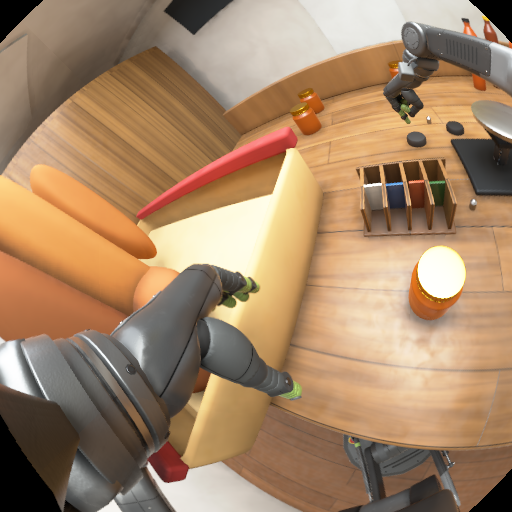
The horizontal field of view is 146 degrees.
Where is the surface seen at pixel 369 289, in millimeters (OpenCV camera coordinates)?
(224, 66, 348)

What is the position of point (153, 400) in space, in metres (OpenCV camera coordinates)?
(-0.034, 0.048, 0.048)

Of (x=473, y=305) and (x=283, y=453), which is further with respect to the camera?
(x=283, y=453)

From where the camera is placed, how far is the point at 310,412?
11.57 inches

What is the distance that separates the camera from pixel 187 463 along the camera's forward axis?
0.629 ft

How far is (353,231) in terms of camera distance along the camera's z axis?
16.89 inches

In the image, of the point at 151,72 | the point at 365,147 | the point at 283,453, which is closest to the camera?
the point at 365,147

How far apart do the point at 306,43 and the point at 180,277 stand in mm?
2215

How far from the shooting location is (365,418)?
0.230m

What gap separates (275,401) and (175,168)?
1645mm

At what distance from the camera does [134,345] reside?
2.41 inches

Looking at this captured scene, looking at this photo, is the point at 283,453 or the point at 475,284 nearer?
the point at 475,284

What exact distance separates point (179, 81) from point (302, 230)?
6.791 ft

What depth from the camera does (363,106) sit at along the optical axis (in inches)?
24.43

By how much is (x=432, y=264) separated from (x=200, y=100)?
7.310 feet

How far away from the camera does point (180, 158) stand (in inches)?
57.48

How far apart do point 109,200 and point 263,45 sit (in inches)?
77.16

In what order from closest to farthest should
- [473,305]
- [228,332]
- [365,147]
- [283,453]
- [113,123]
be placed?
[228,332] → [473,305] → [365,147] → [283,453] → [113,123]

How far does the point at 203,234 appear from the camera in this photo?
0.671 metres

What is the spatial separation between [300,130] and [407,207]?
66.7 centimetres

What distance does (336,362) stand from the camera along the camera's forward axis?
0.321 meters

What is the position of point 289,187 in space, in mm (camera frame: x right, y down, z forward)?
(69, -141, 392)
